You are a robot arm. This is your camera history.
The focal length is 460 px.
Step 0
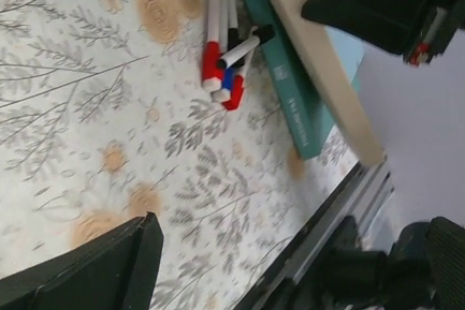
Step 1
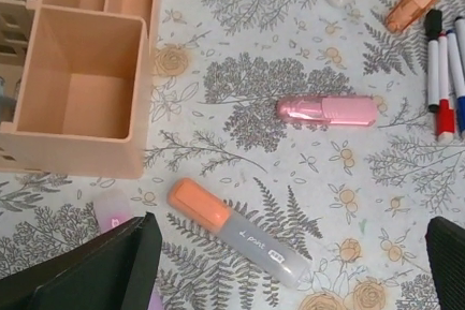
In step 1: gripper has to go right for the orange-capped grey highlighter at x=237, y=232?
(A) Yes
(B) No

B

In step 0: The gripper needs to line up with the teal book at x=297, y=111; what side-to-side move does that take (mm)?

1 mm to the right

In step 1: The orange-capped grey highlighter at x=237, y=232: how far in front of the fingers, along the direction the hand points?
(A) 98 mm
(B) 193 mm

A

